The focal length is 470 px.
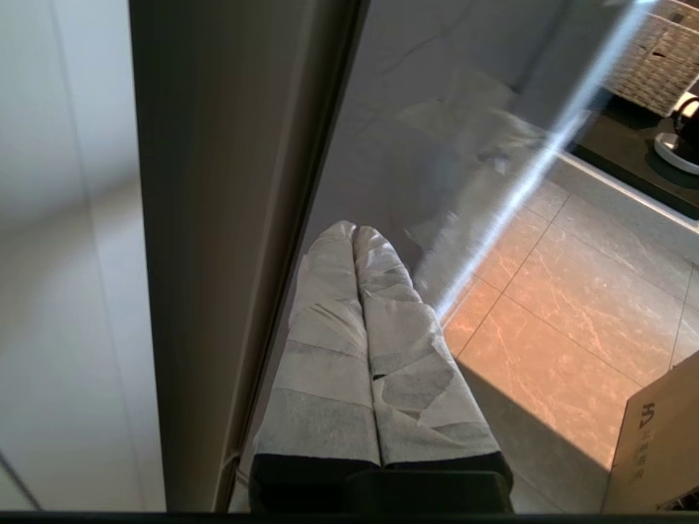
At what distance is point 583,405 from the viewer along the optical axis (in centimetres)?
146.4

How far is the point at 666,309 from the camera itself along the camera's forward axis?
1.839m

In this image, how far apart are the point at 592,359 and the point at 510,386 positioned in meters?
0.348

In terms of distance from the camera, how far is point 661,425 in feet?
4.173

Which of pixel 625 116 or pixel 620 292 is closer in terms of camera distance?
pixel 625 116

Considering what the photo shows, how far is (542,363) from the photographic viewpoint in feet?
5.036

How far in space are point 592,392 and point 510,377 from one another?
10.47 inches

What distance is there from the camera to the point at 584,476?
1.307 m

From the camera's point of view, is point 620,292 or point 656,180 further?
point 620,292

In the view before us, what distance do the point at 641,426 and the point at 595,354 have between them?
0.287 m

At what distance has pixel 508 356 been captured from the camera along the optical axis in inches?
59.91

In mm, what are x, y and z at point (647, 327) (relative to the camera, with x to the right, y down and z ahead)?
(1057, 236, 1752)

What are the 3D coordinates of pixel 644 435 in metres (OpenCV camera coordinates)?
(0.795, 0.471, 1.322)

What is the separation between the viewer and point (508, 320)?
63.99 inches

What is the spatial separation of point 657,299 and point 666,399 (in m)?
0.659

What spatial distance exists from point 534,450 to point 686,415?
0.367m

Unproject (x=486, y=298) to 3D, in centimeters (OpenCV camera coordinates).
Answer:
(47.0, 12.6, 168.4)

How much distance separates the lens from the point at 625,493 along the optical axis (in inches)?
48.86

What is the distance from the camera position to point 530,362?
60.19 inches

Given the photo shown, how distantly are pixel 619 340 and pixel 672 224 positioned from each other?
114.0 cm
